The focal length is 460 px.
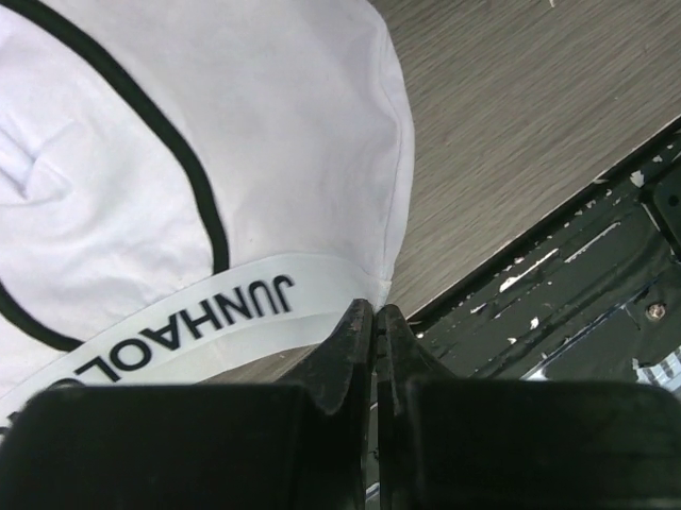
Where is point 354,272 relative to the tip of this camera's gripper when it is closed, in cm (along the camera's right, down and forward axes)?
(-0.2, -0.9, 9.8)

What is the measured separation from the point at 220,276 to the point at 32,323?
9.8 centimetres

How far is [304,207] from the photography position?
24.4 cm

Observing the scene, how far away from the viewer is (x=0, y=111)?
22.8cm

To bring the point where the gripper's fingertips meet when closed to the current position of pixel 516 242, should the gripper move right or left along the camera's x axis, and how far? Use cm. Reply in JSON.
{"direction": "right", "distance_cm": 8.9}

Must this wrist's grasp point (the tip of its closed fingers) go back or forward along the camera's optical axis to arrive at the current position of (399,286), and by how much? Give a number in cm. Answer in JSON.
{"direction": "forward", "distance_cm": 10.3}

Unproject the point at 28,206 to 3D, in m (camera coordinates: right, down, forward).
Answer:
(-0.155, -0.024, 0.242)

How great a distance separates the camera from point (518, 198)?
24.9cm

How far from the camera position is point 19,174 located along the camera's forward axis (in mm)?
236

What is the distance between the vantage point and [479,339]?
25.6 centimetres

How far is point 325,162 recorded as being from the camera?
9.49 inches

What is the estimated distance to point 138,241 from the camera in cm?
24.5

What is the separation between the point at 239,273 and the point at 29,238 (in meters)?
0.10

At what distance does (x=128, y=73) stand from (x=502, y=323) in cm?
23.3

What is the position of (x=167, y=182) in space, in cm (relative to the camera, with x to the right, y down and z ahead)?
(-8.6, -3.6, 23.8)

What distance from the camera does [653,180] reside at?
0.809 ft

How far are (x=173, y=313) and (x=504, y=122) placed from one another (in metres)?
0.20

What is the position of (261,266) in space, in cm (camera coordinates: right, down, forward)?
(-4.1, 0.6, 24.6)

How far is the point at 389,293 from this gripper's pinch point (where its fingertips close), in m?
0.10

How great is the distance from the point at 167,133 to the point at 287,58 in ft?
0.23

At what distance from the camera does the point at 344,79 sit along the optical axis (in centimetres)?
23.5

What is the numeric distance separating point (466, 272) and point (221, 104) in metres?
0.16
